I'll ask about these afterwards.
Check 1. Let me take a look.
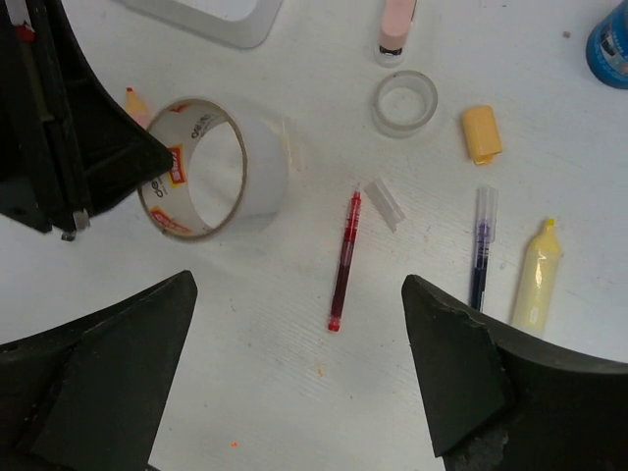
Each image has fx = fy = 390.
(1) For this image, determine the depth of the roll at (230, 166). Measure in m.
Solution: Around 0.335 metres
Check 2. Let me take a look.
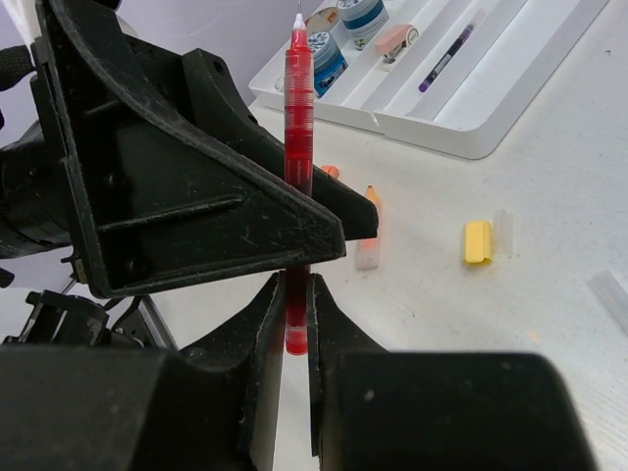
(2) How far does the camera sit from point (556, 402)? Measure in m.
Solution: Around 0.032 metres
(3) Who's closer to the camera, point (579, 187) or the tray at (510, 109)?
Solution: Point (579, 187)
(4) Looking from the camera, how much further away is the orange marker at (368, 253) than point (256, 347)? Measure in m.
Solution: Around 0.301 metres
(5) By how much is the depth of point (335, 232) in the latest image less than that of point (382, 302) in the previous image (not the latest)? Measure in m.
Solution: 0.203 metres
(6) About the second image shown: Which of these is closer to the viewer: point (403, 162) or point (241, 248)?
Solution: Point (241, 248)
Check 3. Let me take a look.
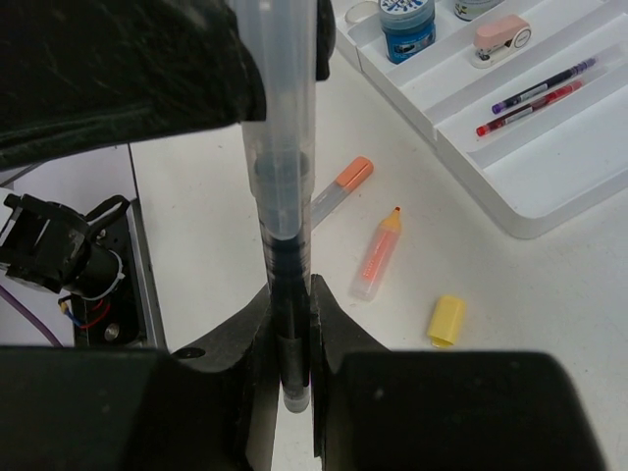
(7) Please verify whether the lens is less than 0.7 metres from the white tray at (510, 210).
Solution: Yes
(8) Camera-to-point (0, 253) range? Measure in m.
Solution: Around 0.343 metres
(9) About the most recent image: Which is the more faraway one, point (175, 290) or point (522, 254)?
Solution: Point (175, 290)
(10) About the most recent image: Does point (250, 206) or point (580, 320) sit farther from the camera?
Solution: Point (250, 206)
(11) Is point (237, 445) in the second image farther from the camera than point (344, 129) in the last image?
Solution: No
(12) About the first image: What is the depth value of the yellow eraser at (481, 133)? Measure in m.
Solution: Around 0.299 metres
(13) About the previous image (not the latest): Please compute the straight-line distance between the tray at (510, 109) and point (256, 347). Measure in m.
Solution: Around 0.385 metres
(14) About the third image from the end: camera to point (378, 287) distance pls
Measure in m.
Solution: Around 0.319 metres
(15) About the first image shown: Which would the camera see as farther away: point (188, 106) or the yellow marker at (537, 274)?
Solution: The yellow marker at (537, 274)
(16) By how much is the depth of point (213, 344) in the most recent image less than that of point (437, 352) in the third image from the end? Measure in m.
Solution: 0.029 metres
